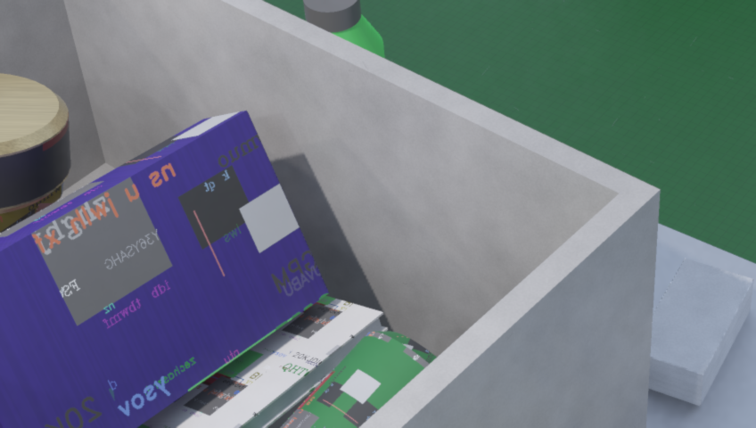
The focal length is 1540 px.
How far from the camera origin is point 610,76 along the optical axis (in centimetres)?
213.6

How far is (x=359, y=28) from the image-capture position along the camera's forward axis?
820 millimetres

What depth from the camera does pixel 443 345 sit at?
0.747 meters

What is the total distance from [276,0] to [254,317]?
66.56 inches

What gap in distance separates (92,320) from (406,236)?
0.155 metres

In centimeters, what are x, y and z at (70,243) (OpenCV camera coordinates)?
(-12.7, 1.2, 63.7)

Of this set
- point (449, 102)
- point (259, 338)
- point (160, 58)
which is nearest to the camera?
point (449, 102)

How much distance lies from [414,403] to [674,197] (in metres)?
1.466

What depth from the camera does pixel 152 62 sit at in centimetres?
79.2

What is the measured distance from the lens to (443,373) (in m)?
0.532

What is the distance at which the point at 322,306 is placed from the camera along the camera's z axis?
0.729 meters

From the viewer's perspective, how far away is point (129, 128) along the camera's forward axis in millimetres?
851

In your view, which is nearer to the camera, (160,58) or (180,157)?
(180,157)

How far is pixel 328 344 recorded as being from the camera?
698 mm

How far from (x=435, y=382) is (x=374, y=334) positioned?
0.415 feet

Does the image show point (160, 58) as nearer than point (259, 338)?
No

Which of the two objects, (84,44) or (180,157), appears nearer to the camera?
(180,157)

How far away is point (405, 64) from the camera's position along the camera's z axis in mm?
2193

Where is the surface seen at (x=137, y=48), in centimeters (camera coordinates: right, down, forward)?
(-12.4, -8.5, 79.4)

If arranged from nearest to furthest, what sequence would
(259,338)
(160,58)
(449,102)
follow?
(449,102) → (259,338) → (160,58)

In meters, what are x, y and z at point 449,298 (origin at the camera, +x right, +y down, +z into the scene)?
(0.034, 0.039, 0.719)

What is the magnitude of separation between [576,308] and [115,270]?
198 millimetres

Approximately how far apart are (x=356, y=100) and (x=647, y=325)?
161 millimetres
